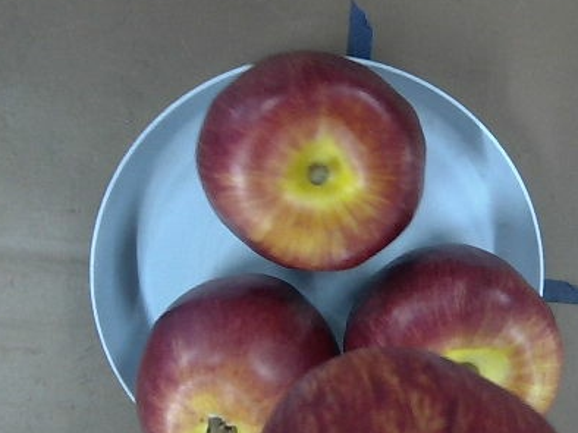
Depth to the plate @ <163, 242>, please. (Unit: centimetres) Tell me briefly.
The plate @ <163, 242> has a depth from the camera of 28.4 centimetres.
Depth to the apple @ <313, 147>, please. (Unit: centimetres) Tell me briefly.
The apple @ <313, 147> has a depth from the camera of 21.7 centimetres.
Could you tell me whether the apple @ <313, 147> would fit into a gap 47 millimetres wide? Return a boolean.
false
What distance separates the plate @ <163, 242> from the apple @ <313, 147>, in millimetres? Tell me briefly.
Measured in 3D, the distance from the plate @ <163, 242> to the apple @ <313, 147> is 100 millimetres.
